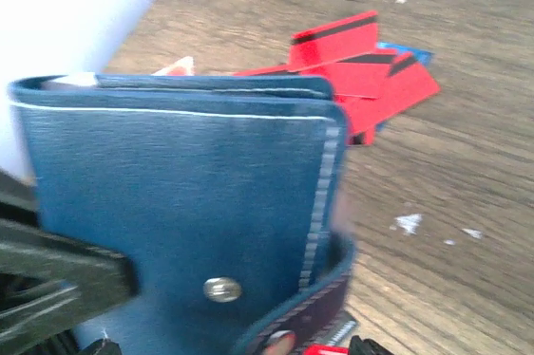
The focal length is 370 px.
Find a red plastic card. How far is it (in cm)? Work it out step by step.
Pixel: (351, 37)
Edge pixels: (289, 52), (378, 29)
Span in pixels = sqrt((378 - 289)**2 + (52 - 29)**2) = 92 px
Real span ~ 8.8 cm
Depth = focal length * real span / span in pixels = 370 * 8.8 / 92 = 35.4 cm
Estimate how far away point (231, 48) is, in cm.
44.2
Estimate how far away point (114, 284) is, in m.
0.10
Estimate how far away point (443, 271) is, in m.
0.26
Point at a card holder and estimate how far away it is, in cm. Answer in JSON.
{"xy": [203, 177], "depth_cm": 8.5}
